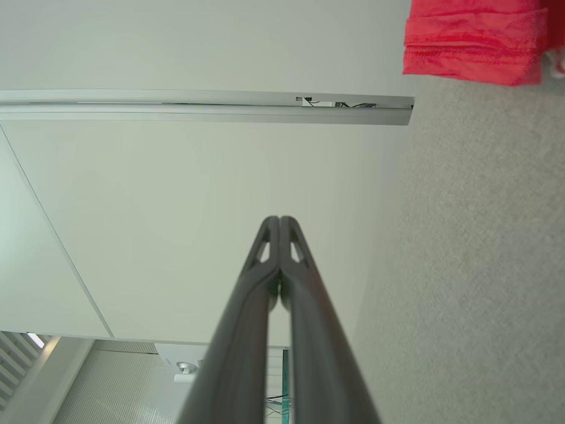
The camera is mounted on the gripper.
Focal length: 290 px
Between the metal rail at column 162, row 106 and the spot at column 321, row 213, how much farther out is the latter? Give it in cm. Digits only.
15.6
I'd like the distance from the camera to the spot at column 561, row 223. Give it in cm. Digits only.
14.5
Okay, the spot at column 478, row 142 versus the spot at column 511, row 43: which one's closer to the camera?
spot at column 511, row 43
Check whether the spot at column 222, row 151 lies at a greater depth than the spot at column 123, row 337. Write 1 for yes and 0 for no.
0
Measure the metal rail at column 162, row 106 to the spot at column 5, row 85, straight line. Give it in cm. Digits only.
37.0
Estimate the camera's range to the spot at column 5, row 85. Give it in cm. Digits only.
64.0
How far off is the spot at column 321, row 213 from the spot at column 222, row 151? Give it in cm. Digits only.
32.1
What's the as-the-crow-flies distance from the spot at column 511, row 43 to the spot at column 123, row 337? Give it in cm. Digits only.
153.1
